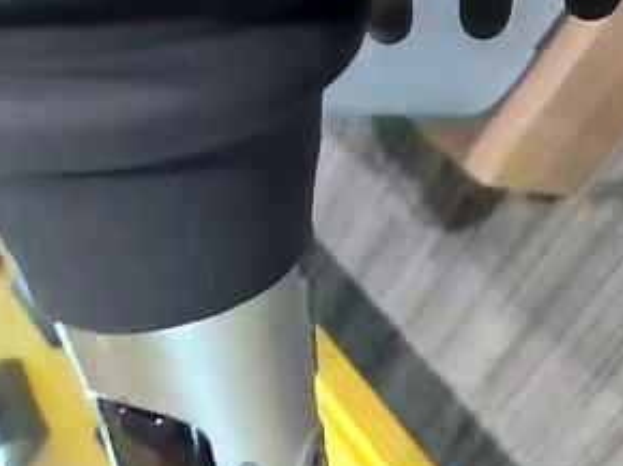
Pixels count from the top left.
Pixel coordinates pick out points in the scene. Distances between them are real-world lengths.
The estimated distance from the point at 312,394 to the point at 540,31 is 38.5 centimeters.
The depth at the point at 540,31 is 40.9 centimeters.
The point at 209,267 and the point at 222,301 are 0.5 centimeters apart.
